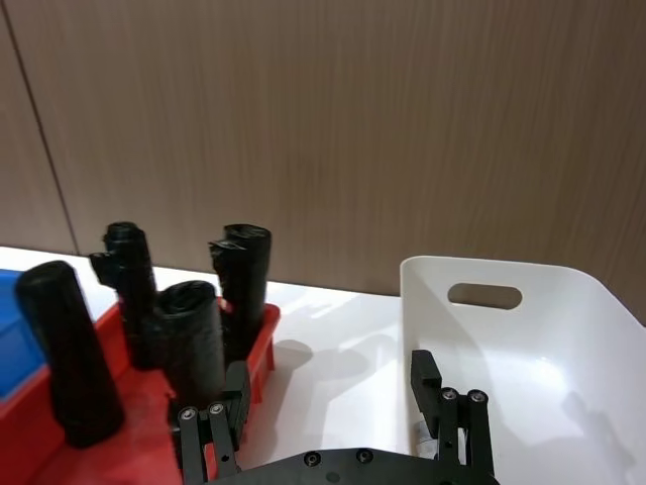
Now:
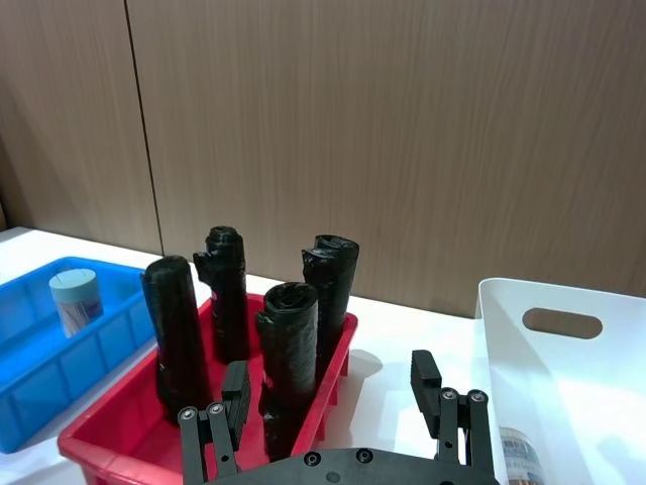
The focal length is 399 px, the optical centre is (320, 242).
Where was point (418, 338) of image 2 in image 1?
[349, 323]
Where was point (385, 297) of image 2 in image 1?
[316, 282]
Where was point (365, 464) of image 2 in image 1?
on the gripper
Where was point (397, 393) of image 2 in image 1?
[327, 383]
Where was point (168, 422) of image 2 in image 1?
[71, 446]
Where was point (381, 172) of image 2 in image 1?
[300, 152]
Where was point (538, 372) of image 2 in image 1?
[464, 345]
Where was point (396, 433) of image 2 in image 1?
[323, 428]
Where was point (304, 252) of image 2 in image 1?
[211, 244]
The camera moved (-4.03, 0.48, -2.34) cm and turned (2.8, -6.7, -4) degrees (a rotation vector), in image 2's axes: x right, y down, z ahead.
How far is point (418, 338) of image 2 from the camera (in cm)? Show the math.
Match in image 1: (349, 323)
Lens distortion: small
Corrected for the turn = (349, 323) rotated by (-2.8, 6.7, 4) degrees = (390, 348)
Parallax in x = 390 - 418 = -28 px
Pixels from centre = 390 - 320 = 70 px
Depth = (focal length * move right - pixels from centre * move ahead) / parallax = (399 * (-4.03) - 70 * (-2.34)) / (-28) = (-1607.97 - (-163.8)) / (-28) = -1444.17 / (-28) = 51.6 cm
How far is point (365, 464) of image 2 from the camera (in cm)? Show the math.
Match in image 1: it moves with the camera, so can't triangulate
Depth ~ 10.5 cm
